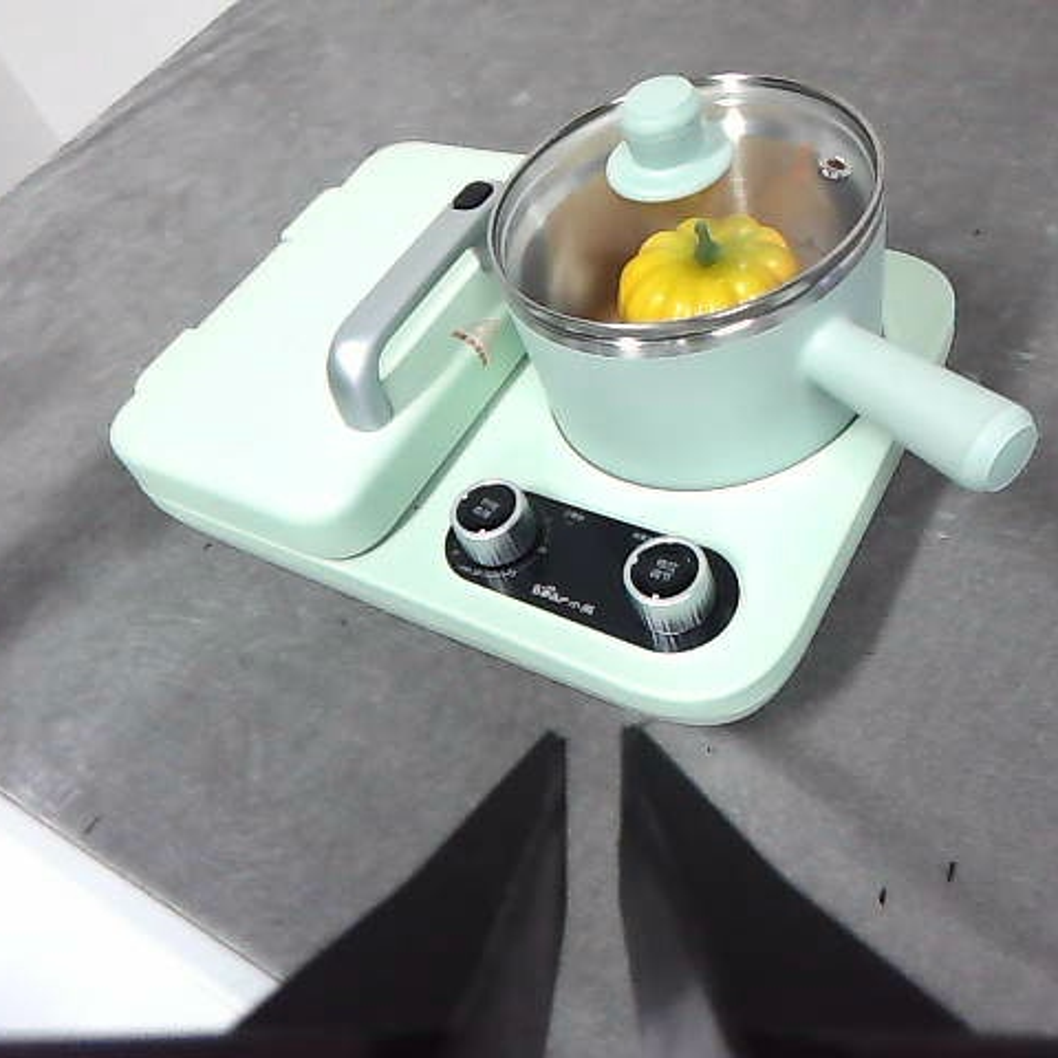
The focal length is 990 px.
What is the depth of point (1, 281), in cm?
77.7
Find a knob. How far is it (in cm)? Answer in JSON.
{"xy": [666, 571], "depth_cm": 37.7}
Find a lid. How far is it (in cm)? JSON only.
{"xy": [730, 144], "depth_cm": 36.7}
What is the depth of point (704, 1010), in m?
0.073
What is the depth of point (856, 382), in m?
0.360
